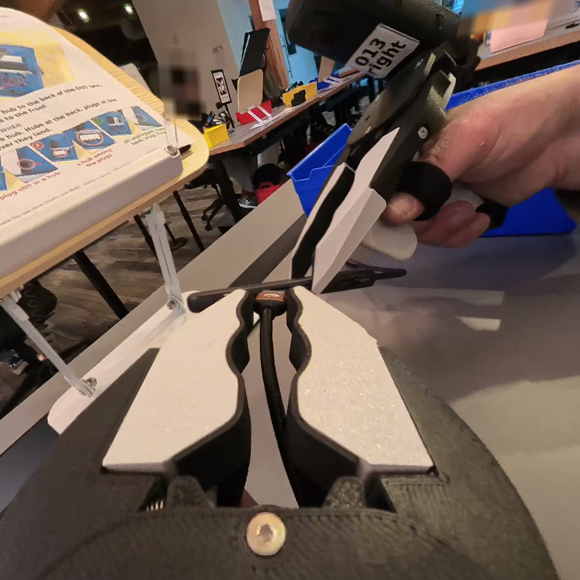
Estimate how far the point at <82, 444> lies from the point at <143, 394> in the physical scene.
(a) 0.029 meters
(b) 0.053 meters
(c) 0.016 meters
c
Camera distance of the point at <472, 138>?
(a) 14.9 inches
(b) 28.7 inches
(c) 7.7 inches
c
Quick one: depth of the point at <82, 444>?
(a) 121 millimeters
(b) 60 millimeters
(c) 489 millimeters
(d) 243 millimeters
b
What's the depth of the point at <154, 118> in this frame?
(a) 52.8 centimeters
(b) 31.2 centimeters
b
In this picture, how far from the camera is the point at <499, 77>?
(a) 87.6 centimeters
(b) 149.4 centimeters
b
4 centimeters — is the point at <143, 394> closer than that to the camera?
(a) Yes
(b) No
b
